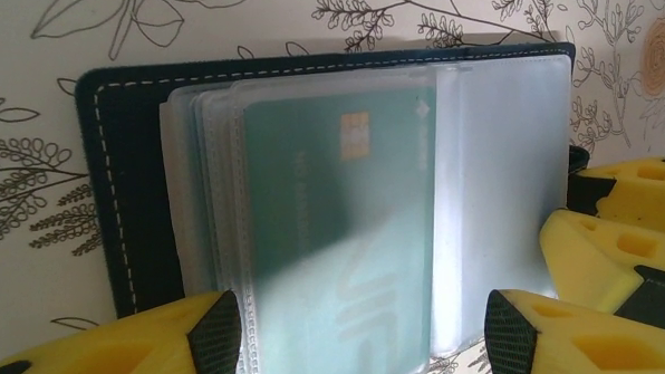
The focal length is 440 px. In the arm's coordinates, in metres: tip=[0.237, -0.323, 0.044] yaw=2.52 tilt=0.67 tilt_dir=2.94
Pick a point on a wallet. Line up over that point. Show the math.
Wallet: at (362, 192)
Spot straight below the gripper: (323, 281)
Error right in the picture ≈ 0.012 m
Error up in the picture ≈ 0.021 m
Picture right, in the arm's axes = (cos(yaw), sin(yaw)) = (cos(2.52), sin(2.52)) = (-0.813, 0.582)
Picture up, in the arm's axes = (-sin(yaw), cos(yaw)) = (-0.582, -0.813)
Move = error right × picture right + error up × picture up = 0.012 × (-0.813, 0.582) + 0.021 × (-0.582, -0.813) = (-0.022, -0.010) m
Goal = tip + move = (0.237, -0.323) + (-0.022, -0.010) = (0.215, -0.333) m
Distance to move = √((-0.022)² + (-0.010)²) = 0.024 m
Lined up already (within 0.02 m)? 0.024 ≥ 0.02, so no
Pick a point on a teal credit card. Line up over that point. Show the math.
Teal credit card: at (341, 164)
Spot straight below the gripper: (323, 281)
Error right in the picture ≈ 0.006 m
Error up in the picture ≈ 0.029 m
Picture right, in the arm's axes = (cos(yaw), sin(yaw)) = (cos(2.52), sin(2.52)) = (-0.813, 0.582)
Picture up, in the arm's axes = (-sin(yaw), cos(yaw)) = (-0.582, -0.813)
Move = error right × picture right + error up × picture up = 0.006 × (-0.813, 0.582) + 0.029 × (-0.582, -0.813) = (-0.022, -0.020) m
Goal = tip + move = (0.237, -0.323) + (-0.022, -0.020) = (0.215, -0.343) m
Distance to move = √((-0.022)² + (-0.020)²) = 0.030 m
Lined up already (within 0.02 m)? 0.030 ≥ 0.02, so no
